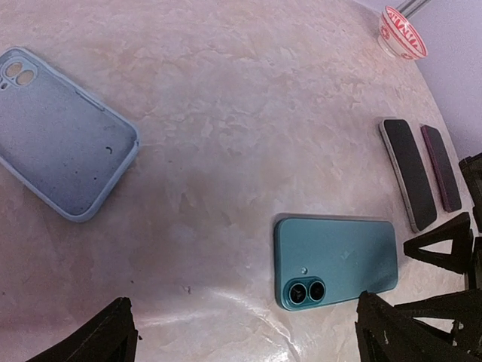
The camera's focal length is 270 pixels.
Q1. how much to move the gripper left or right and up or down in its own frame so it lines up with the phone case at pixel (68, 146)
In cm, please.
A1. It's 11.8 cm left and 4.1 cm up.

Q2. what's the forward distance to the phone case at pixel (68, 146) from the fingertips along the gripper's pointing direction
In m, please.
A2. About 0.085 m, forward only.

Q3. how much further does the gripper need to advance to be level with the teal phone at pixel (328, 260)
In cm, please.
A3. Around 9.0 cm to go.

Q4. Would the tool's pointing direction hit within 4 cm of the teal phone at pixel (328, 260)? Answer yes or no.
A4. No

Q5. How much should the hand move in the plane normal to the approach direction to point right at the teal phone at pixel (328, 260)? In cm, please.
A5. Shift 6.9 cm right and 5.8 cm down.

